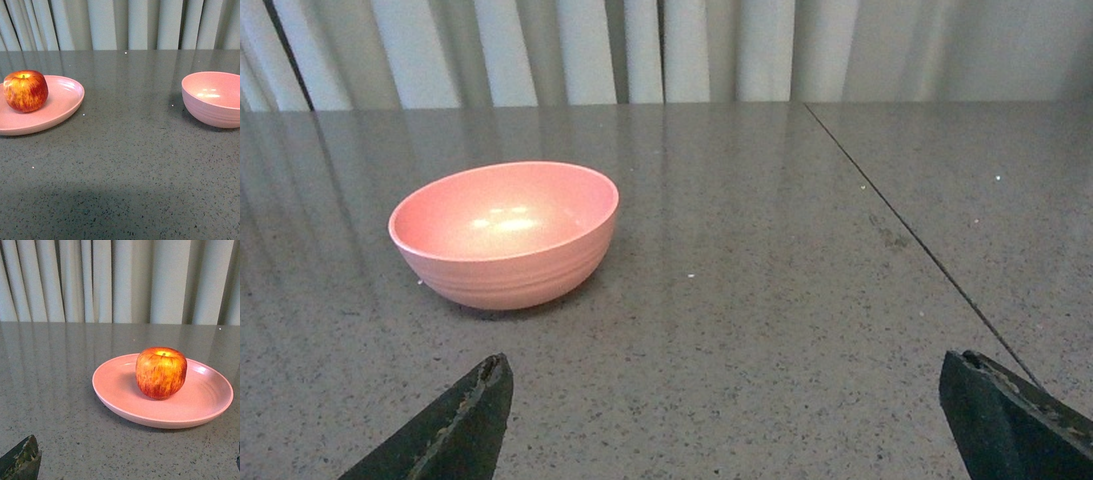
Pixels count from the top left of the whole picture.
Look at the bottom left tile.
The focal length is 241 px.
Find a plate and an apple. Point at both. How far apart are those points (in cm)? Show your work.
Plate: at (203, 403), depth ≈ 33.0 cm
Apple: at (161, 373), depth ≈ 30.1 cm
Difference across the image ≈ 7.5 cm
Depth difference = 33.0 - 30.1 = 2.9 cm
Total distance = √(difference across the image² + depth difference²) = √(7.5² + 2.9²) = 8.0 cm
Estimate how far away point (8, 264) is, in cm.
62.7
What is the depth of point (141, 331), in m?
0.652
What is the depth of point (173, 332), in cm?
64.7
